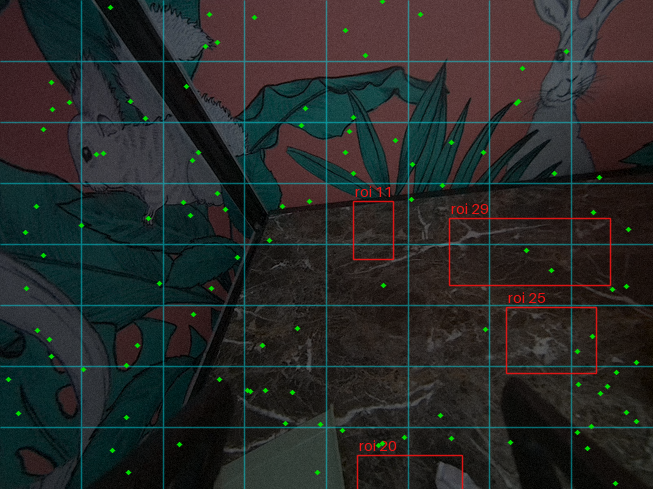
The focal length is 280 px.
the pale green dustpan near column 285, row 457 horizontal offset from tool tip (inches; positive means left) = 3.1
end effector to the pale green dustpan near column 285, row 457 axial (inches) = 3.7
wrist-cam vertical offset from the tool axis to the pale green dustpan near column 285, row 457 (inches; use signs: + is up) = -8.9
